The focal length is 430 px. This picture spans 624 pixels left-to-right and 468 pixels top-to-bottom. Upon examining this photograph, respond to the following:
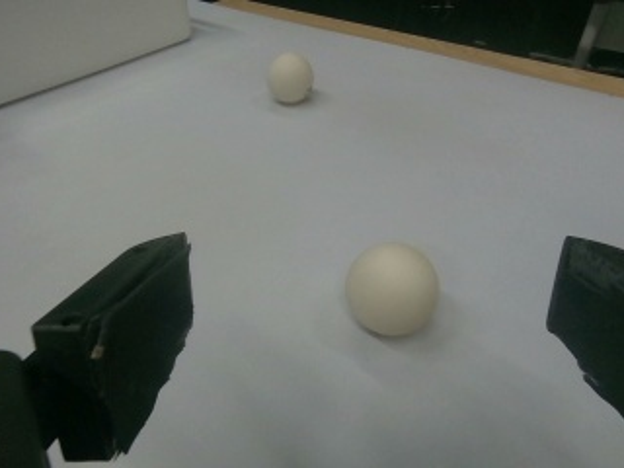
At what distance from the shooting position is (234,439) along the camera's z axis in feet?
0.52

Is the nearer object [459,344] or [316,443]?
[316,443]

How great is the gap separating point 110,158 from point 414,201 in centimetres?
21.9

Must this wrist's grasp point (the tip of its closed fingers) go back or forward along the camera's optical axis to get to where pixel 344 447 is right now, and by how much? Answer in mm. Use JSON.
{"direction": "forward", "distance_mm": 43}

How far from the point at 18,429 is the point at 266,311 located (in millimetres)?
154

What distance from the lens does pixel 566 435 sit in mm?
152

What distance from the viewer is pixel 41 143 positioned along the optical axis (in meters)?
0.33

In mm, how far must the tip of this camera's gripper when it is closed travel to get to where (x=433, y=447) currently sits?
88

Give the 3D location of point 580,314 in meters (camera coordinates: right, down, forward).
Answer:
(0.053, 0.016, 0.082)

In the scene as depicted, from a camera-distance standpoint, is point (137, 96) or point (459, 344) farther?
point (137, 96)

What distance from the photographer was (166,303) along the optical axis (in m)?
0.08

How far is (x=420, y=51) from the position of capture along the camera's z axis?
0.44 m

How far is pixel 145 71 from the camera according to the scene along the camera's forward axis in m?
0.43

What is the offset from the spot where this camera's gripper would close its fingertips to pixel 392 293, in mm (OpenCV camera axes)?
(19, 17, 54)

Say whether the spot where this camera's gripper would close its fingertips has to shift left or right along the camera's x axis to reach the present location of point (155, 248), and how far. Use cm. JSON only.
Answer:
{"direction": "left", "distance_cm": 4.2}

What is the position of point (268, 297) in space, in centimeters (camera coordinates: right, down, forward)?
(-2.1, 3.1, 20.8)

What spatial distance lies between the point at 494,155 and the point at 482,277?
119 mm

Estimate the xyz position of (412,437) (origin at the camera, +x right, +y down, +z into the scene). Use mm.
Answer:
(37, 76, 155)

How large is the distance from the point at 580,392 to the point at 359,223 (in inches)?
5.23

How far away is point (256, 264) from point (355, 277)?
0.07 meters

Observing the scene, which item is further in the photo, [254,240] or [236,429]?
[254,240]

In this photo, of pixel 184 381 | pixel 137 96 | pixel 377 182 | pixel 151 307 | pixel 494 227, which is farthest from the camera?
pixel 137 96

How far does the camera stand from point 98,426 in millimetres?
62

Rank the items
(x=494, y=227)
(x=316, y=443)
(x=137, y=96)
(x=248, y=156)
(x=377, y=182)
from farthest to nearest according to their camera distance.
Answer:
(x=137, y=96)
(x=248, y=156)
(x=377, y=182)
(x=494, y=227)
(x=316, y=443)

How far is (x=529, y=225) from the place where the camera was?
0.774 feet

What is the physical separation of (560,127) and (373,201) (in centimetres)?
17.2

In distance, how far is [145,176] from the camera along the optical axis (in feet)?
0.96
